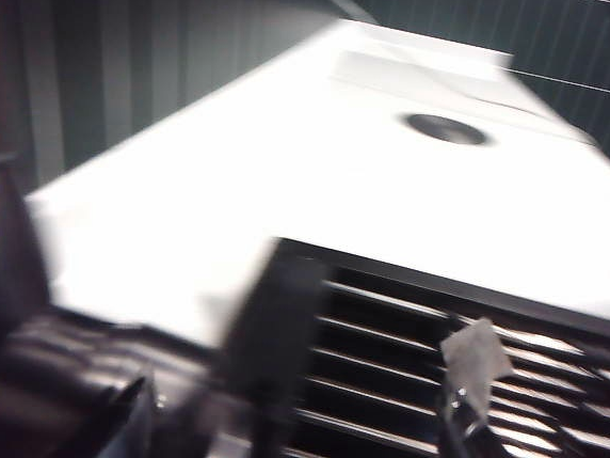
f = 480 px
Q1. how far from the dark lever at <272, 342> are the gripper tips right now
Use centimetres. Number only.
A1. 19.6

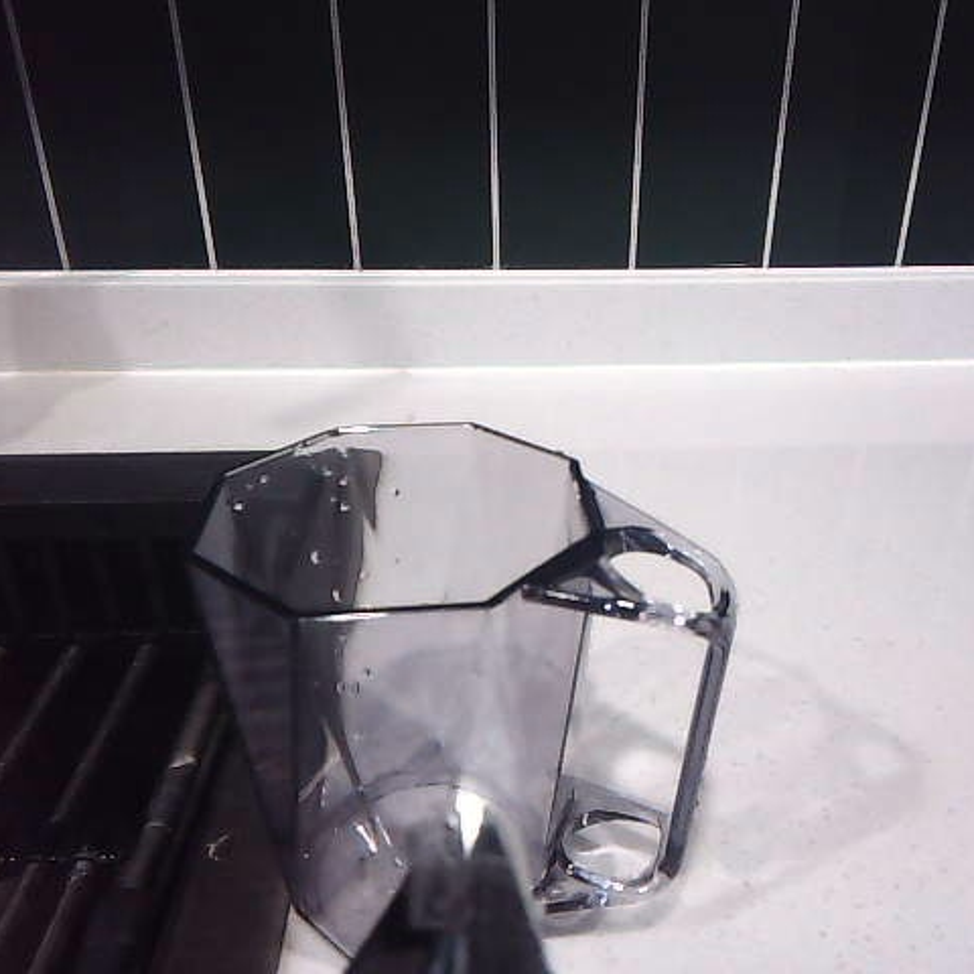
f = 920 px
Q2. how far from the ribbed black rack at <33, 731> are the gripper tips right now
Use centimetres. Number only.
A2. 33.3

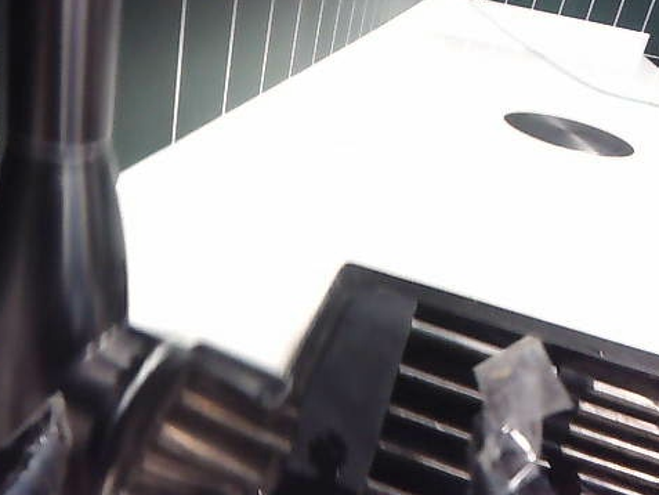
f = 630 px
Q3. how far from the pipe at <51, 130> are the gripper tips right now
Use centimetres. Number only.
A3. 9.3

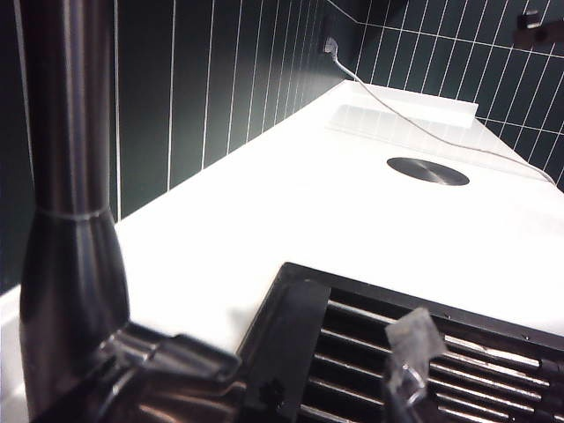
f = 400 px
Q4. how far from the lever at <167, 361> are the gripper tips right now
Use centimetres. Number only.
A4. 7.2

